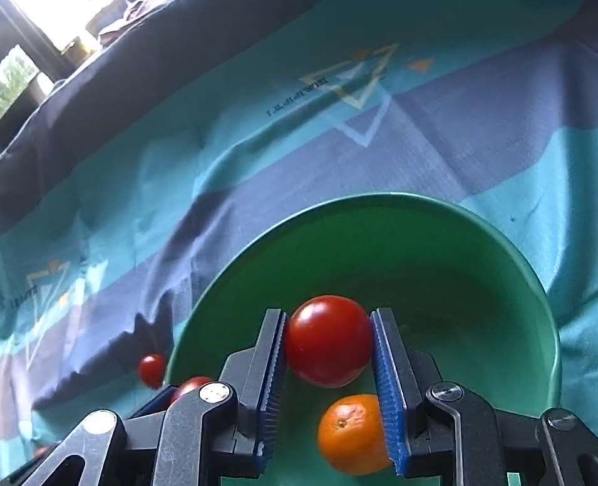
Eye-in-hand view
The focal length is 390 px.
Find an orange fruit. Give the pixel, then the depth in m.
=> <352, 433>, 0.173 meters
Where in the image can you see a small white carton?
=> This photo doesn't show any small white carton.
